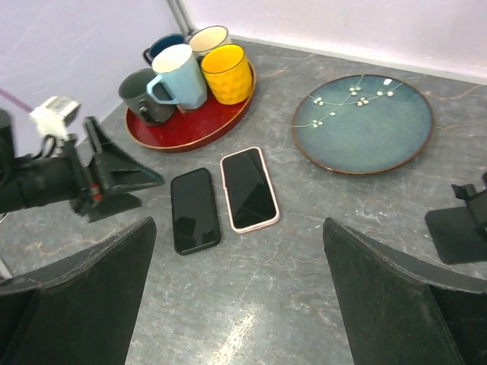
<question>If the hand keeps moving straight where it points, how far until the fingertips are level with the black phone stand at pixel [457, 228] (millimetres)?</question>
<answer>112</answer>
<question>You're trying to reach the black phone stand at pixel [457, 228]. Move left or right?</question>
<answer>right</answer>
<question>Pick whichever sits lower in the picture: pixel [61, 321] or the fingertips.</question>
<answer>Pixel [61, 321].</answer>
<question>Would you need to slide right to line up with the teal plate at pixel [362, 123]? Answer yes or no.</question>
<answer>Yes.</answer>
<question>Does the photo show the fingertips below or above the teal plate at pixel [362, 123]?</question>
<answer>Below.</answer>
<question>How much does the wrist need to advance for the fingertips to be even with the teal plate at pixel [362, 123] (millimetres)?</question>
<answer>310</answer>
